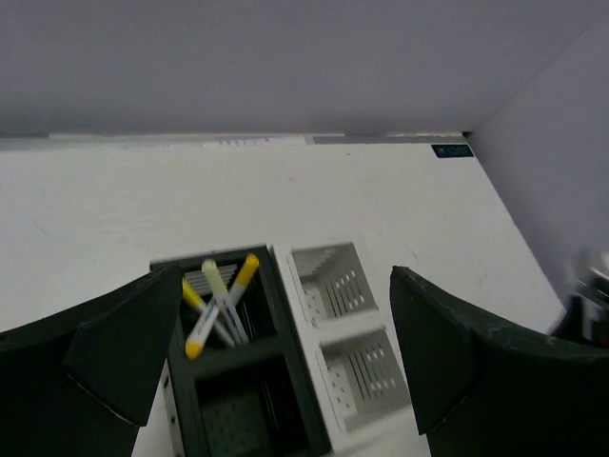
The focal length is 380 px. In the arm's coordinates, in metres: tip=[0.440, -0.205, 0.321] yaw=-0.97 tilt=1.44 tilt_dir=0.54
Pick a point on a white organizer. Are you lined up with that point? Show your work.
White organizer: at (345, 328)
Spot straight below the gripper: (209, 362)
Error right in the picture ≈ 0.121 m
Error up in the picture ≈ 0.039 m
Picture right, in the arm's axes = (cos(yaw), sin(yaw)) = (cos(-0.97), sin(-0.97)) = (0.565, -0.825)
Picture up, in the arm's axes = (-sin(yaw), cos(yaw)) = (0.825, 0.565)
Move = error right × picture right + error up × picture up = 0.121 × (0.565, -0.825) + 0.039 × (0.825, 0.565) = (0.101, -0.078) m
Target = tip + move = (0.440, -0.205) + (0.101, -0.078) = (0.541, -0.283) m
Length of the move = √(0.101² + (-0.078)²) = 0.128 m
Lined up (within 0.02 m)? 0.128 ≥ 0.02, so no
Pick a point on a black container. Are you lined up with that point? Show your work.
Black container: at (244, 400)
Spot straight below the gripper: (209, 362)
Error right in the picture ≈ 0.054 m
Error up in the picture ≈ -0.014 m
Picture right, in the arm's axes = (cos(yaw), sin(yaw)) = (cos(-0.97), sin(-0.97)) = (0.565, -0.825)
Picture up, in the arm's axes = (-sin(yaw), cos(yaw)) = (0.825, 0.565)
Move = error right × picture right + error up × picture up = 0.054 × (0.565, -0.825) + (-0.014) × (0.825, 0.565) = (0.019, -0.052) m
Target = tip + move = (0.440, -0.205) + (0.019, -0.052) = (0.459, -0.257) m
Length of the move = √(0.019² + (-0.052)²) = 0.055 m
Lined up (within 0.02 m)? 0.055 ≥ 0.02, so no
